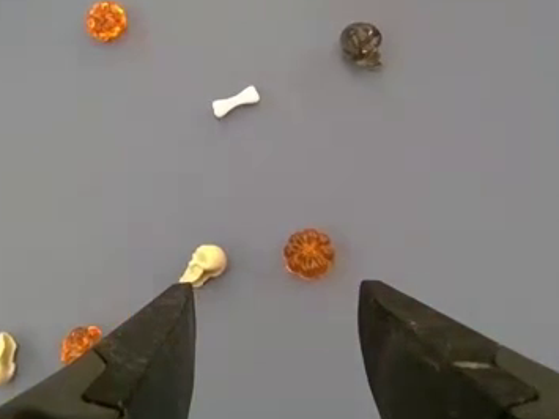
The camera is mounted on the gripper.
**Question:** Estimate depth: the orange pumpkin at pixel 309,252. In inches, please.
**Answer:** Its depth is about 9 inches.

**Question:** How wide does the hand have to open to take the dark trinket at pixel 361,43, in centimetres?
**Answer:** Best guess: 2 centimetres.

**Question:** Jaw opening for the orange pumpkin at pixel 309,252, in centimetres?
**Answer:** Roughly 2 centimetres.

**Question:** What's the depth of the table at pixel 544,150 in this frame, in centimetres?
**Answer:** Around 24 centimetres.

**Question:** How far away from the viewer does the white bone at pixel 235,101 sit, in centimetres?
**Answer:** Maybe 27 centimetres.

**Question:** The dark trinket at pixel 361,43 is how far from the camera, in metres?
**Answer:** About 0.26 metres.

